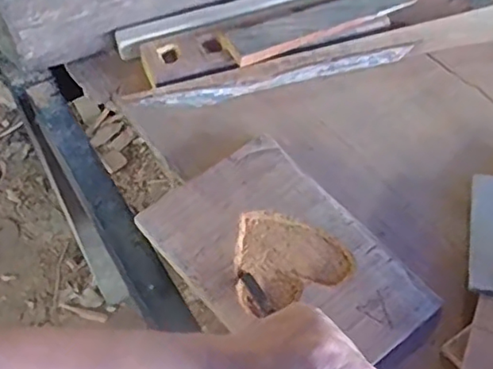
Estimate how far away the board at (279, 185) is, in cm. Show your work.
Edge pixels: (191, 179), (382, 360)
True size ~ 22.4 cm
Apparent size = sqrt((382 - 191)**2 + (360 - 179)**2) = 263 px
Focal length ~ 580 px
Distance from the camera = focal length * true size / apparent size = 580 * 22.4 / 263 = 49.4 cm
